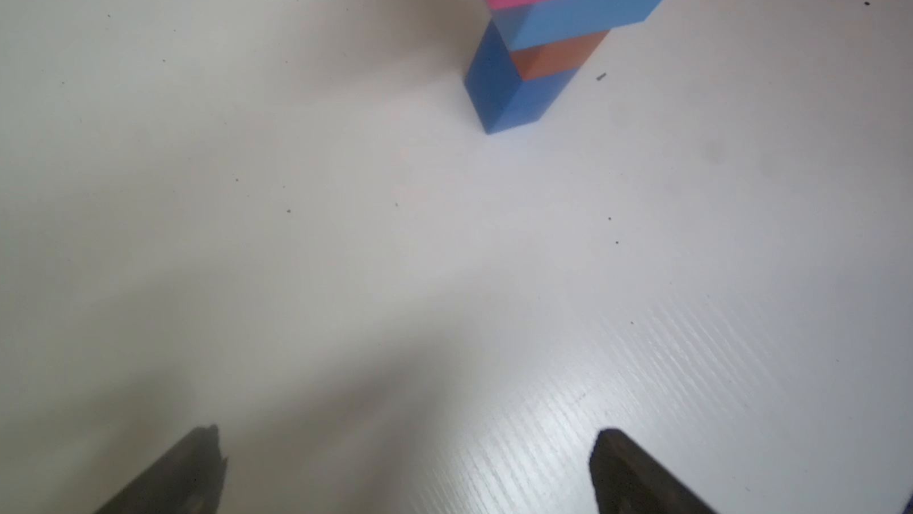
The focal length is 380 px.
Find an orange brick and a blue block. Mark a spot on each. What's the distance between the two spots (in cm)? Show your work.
Orange brick: at (554, 57), depth: about 14.7 cm
Blue block: at (535, 24), depth: about 12.5 cm
Gap in the image plane: about 1.5 cm
Depth gap = 14.7 - 12.5 = 2.2 cm
Distance = sqrt(gap in the image plane^2 + depth gap^2) = sqrt(1.5^2 + 2.2^2) = 2.7 cm
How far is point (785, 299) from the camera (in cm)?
18.5
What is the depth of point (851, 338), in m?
0.185
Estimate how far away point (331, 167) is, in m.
0.165
